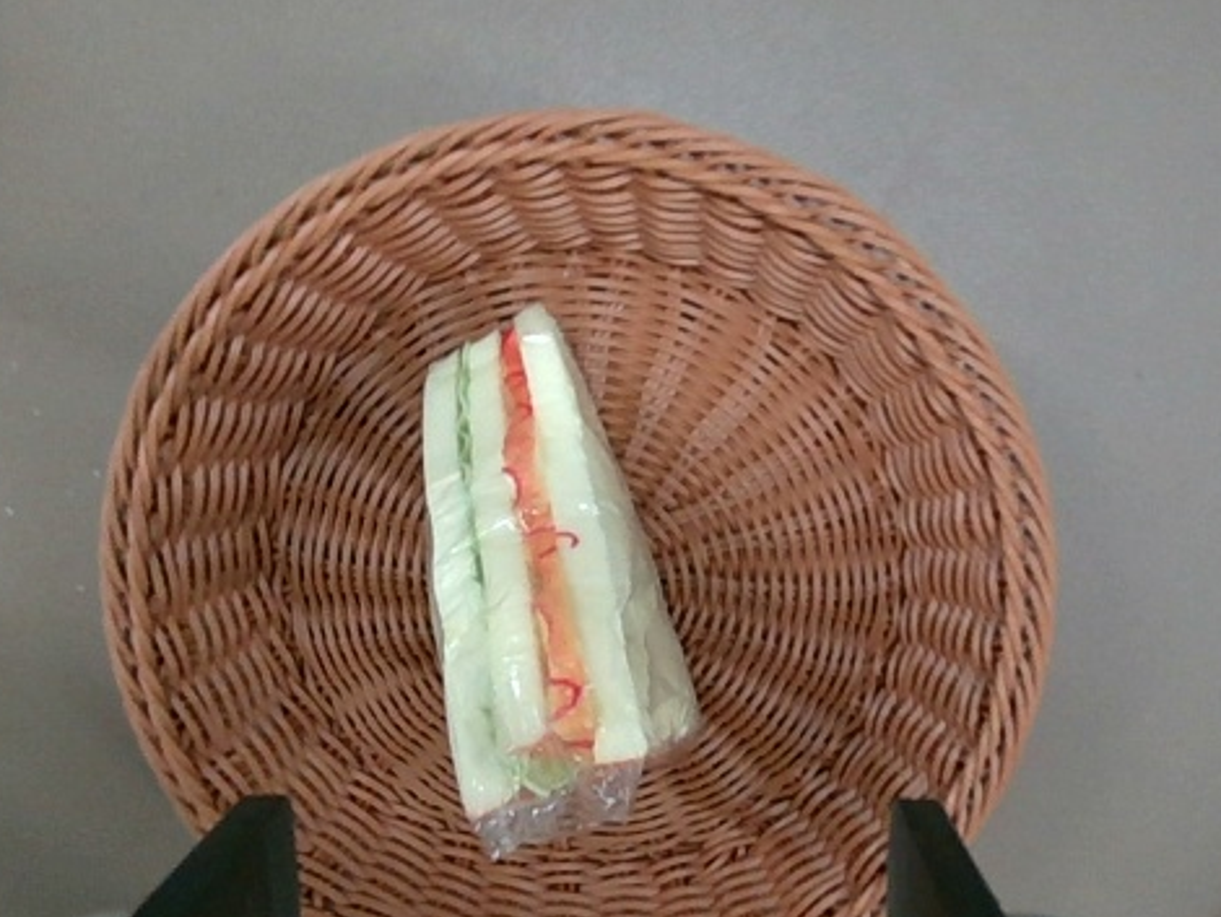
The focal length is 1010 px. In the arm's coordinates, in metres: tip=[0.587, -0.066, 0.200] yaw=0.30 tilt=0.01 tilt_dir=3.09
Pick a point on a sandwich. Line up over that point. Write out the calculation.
Sandwich: at (544, 585)
Where the gripper would land: (627, 649)
Gap right in the picture: about -0.022 m
Gap up in the picture: about 0.012 m
Picture right, in the arm's axes = (cos(yaw), sin(yaw)) = (cos(0.30), sin(0.30)) = (0.955, 0.296)
Picture up, in the arm's axes = (-sin(yaw), cos(yaw)) = (-0.296, 0.955)
Move = gap right * picture right + gap up * picture up = -0.022 * (0.955, 0.296) + 0.012 * (-0.296, 0.955) = (-0.025, 0.005) m
New position = tip + move = (0.587, -0.066) + (-0.025, 0.005) = (0.562, -0.061) m
Length of the move = sqrt((-0.025)^2 + 0.005^2) = 0.025 m
Lined up before the move (within 0.02 m)? 0.025 >= 0.02, so no
